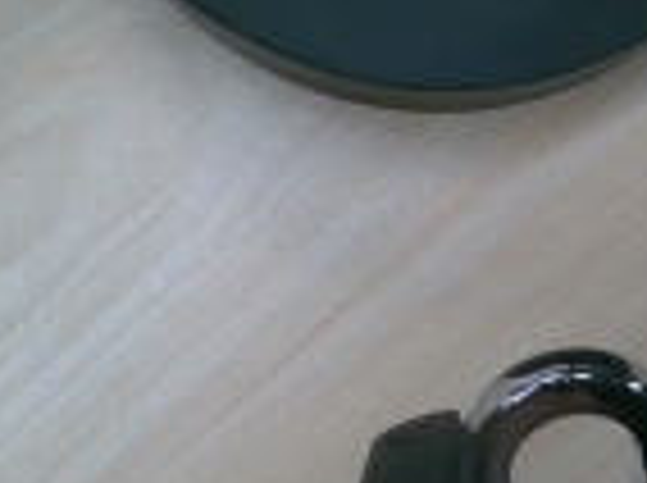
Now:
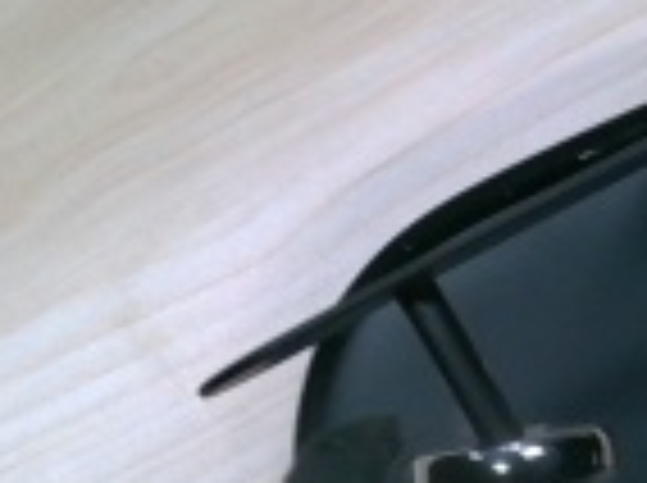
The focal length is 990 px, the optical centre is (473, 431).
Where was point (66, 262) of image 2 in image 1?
out of view
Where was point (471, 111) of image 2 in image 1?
out of view
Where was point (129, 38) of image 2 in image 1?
out of view
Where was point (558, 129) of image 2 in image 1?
out of view
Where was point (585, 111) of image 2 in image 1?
out of view
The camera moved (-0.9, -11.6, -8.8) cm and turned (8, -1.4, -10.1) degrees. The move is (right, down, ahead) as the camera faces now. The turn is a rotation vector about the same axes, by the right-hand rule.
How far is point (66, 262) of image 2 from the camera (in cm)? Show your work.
Match in image 1: out of view, so can't triangulate
Depth by eye ~ 28.0 cm
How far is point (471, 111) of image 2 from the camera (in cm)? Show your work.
Match in image 1: out of view, so can't triangulate
Depth by eye ~ 28.5 cm
